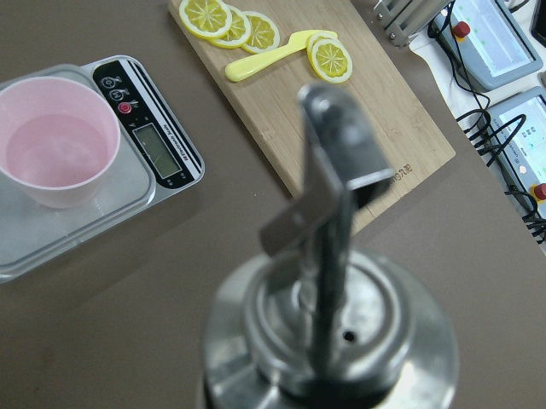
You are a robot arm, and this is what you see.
The 3D distance between the spot at pixel (233, 394) and the spot at pixel (427, 174) comes to 17 in.
From the look of it, the spot at pixel (62, 339) is 13 in from the camera.
The straight-line distance between the spot at pixel (316, 383) and the spot at pixel (2, 354) is 12 in.
